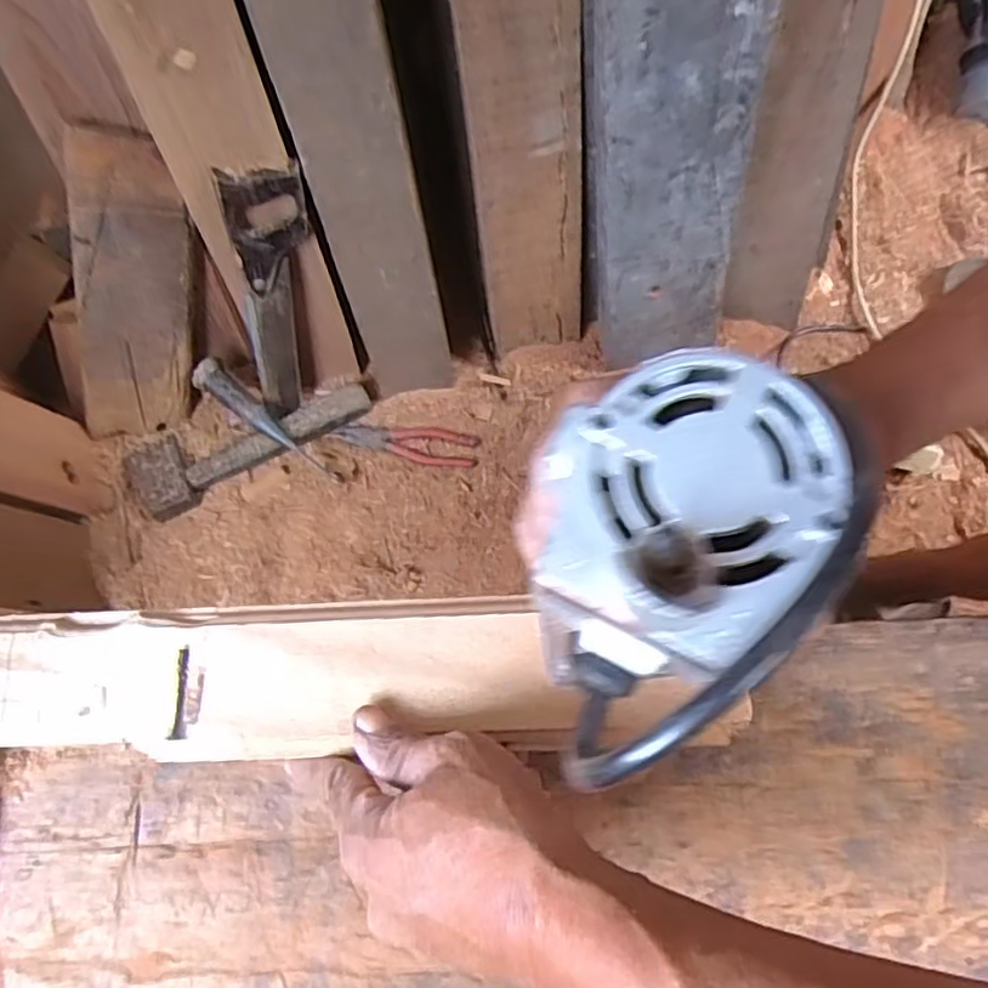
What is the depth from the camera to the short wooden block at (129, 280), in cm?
89.5
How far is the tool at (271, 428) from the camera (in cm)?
98.5
